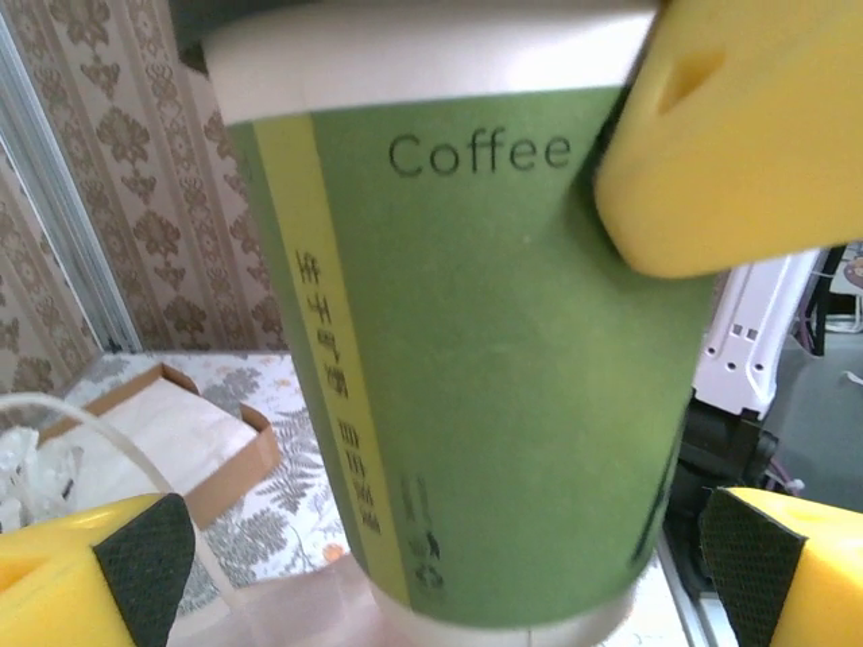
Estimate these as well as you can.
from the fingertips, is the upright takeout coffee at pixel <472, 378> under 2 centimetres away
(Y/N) N.
